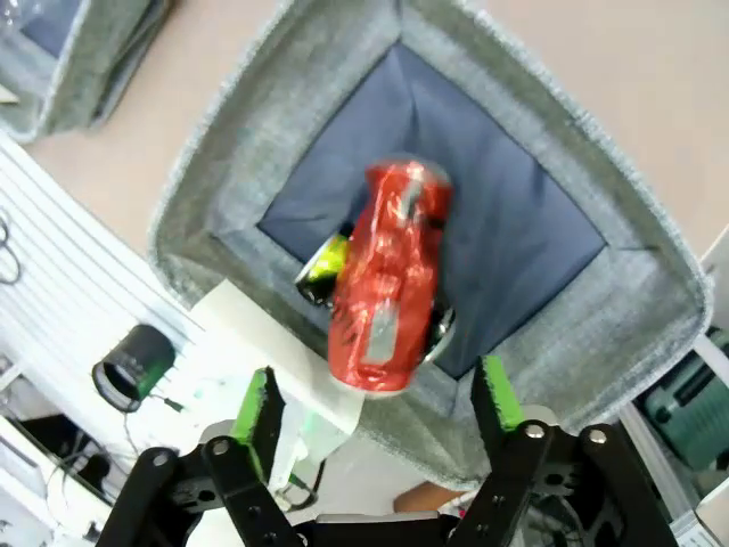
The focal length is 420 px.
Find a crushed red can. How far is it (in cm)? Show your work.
Position in the image: (388, 278)
Edge pixels: (365, 391), (411, 160)
Span in the image = √((411 - 365)² + (391 - 160)²) = 236 px
Real span ≈ 12.4 cm
Distance from the camera = focal length · real span / span in the image = 420 · 12.4 / 236 = 22.1 cm
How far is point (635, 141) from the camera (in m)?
0.246
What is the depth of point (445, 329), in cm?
26.8
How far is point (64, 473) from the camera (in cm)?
56.5
